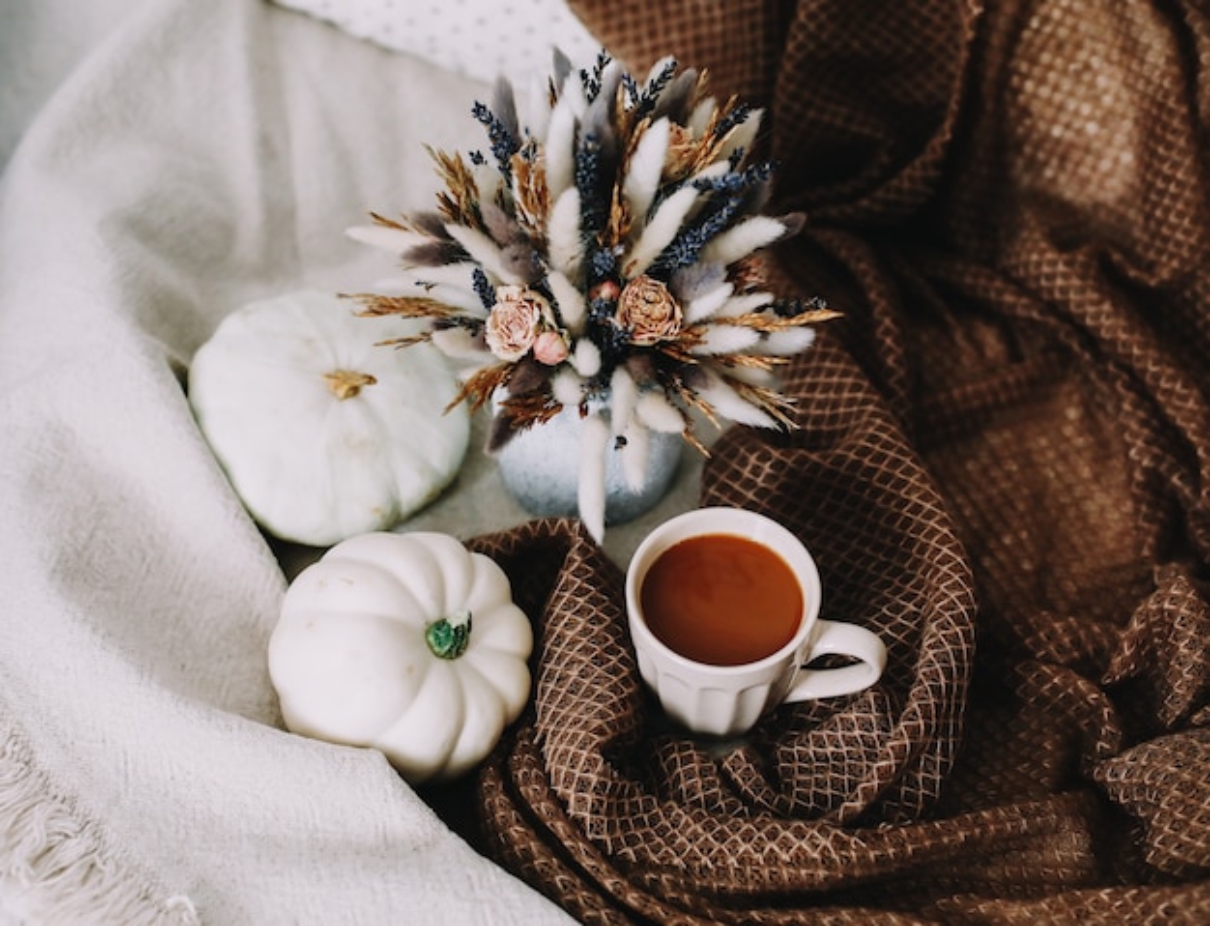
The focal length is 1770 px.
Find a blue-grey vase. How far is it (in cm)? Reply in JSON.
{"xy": [559, 470], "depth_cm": 85.3}
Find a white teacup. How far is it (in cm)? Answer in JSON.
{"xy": [762, 673], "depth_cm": 73.9}
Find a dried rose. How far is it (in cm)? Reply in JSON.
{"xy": [515, 321], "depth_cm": 73.1}
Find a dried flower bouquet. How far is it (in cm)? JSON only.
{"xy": [605, 267], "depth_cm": 73.4}
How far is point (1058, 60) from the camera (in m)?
0.935
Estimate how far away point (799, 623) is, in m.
0.758
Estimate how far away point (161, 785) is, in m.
0.736
